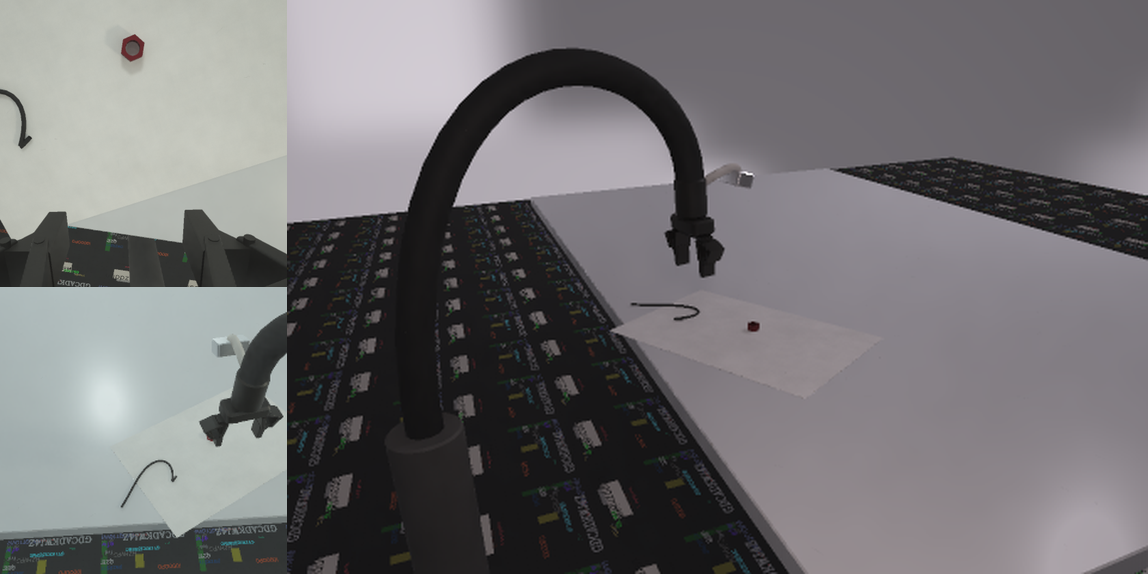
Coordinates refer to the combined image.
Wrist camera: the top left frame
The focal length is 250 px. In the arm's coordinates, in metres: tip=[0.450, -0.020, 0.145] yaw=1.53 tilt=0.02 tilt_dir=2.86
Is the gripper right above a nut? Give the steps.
Nut: pixel (139, 44)
Going straight down, the gripper lands at: (123, 160)
Offset right in the picture ≈ 0.016 m
Offset up in the picture ≈ 0.111 m
Picture right, in the arm's axes = (cos(yaw), sin(yaw)) = (cos(1.53), sin(1.53)) = (0.041, 0.999)
Picture up, in the arm's axes = (-sin(yaw), cos(yaw)) = (-0.999, 0.041)
Move = offset right × picture right + offset up × picture up = 0.016 × (0.041, 0.999) + 0.111 × (-0.999, 0.041) = (-0.110, 0.021) m
Target = tip + move = (0.450, -0.020) + (-0.110, 0.021) = (0.340, 0.001) m
Distance to move = √((-0.110)² + 0.021²) = 0.112 m
Lined up (within 0.02 m)? 0.112 ≥ 0.02, so no
